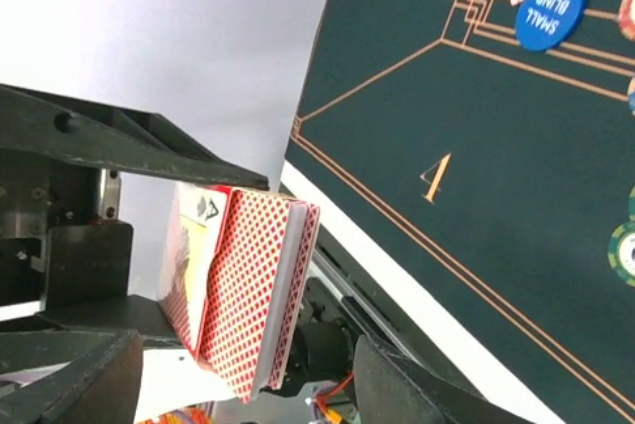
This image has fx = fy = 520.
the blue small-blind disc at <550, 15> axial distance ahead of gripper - 272 millimetres
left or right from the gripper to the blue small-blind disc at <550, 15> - right
